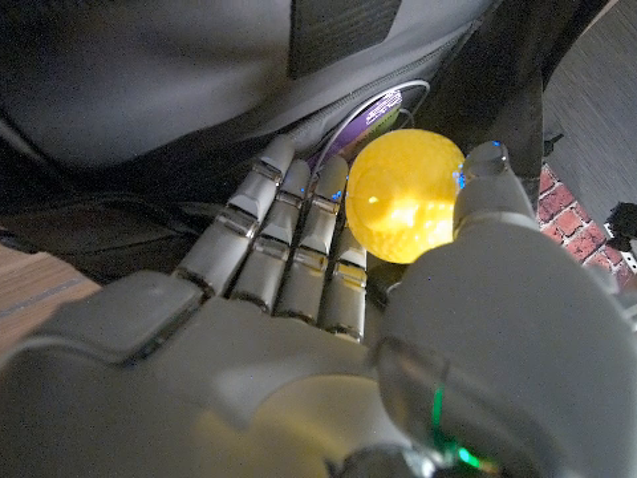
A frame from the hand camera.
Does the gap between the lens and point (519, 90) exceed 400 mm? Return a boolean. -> false
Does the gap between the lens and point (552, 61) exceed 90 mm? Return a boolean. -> true
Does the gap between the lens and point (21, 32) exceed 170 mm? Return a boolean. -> false
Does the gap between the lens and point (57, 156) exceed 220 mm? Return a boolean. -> false
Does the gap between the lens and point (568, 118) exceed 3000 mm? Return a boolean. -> false
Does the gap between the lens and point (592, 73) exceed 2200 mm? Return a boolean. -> false
